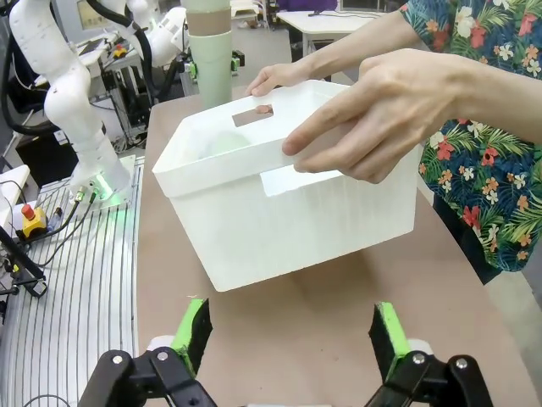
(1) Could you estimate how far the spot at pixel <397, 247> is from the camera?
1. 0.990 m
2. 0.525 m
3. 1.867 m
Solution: 2
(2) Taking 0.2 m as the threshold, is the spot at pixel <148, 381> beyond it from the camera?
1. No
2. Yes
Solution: 1
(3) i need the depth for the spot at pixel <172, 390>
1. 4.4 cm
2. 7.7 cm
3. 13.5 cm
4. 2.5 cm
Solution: 2
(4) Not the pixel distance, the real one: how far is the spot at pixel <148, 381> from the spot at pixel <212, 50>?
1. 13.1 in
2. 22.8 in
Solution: 2
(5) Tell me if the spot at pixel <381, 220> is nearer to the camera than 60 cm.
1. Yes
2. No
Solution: 1
